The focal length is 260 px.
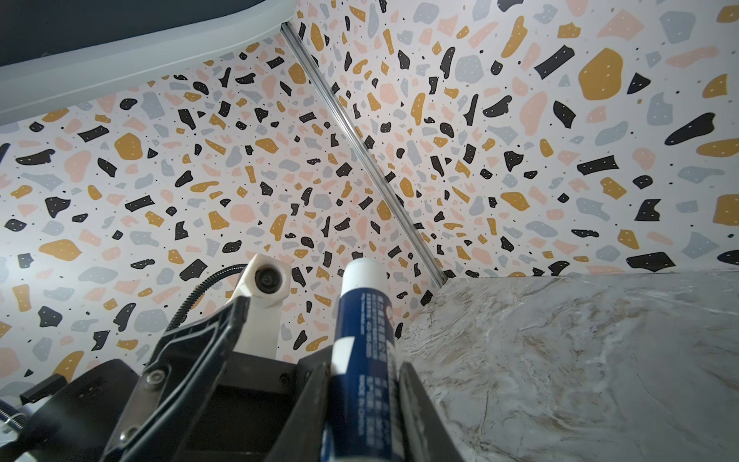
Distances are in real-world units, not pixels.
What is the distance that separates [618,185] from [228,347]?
620 mm

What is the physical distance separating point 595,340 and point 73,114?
1.15m

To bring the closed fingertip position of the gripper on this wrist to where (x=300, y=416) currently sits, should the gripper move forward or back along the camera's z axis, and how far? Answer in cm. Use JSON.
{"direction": "back", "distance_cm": 2.9}

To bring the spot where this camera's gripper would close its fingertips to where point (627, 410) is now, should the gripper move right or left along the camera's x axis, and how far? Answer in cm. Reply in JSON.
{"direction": "right", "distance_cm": 32.8}

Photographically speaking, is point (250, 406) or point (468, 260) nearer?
point (250, 406)

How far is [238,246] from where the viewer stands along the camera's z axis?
0.70 m

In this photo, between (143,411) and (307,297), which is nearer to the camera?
(143,411)

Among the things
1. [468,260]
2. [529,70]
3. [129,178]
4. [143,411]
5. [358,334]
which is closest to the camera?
[358,334]

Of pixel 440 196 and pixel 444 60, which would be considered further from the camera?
pixel 440 196

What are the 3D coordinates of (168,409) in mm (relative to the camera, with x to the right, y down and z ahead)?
(-70, 61, 93)

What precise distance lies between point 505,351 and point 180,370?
54.5cm

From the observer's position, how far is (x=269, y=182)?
0.76 meters

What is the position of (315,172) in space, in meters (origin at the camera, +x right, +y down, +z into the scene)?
(-0.153, -0.168, 0.827)

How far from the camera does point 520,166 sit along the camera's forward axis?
1.822 feet

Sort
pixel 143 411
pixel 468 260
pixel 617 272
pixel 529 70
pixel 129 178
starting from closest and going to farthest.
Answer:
pixel 143 411, pixel 529 70, pixel 617 272, pixel 129 178, pixel 468 260

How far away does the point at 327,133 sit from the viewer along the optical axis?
2.831ft

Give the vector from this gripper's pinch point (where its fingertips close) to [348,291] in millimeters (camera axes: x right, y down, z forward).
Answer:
(-6, -25, 20)

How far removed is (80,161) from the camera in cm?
59.4

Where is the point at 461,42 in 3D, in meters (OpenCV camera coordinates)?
(0.195, -0.349, 0.518)

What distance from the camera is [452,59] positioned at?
547mm

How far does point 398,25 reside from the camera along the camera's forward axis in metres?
0.59

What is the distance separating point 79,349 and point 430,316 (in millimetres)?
811

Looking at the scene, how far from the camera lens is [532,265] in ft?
2.15

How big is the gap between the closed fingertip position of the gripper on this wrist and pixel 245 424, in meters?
0.09

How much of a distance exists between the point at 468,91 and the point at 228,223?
661 millimetres

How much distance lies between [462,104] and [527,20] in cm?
16.9

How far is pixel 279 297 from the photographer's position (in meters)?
0.20
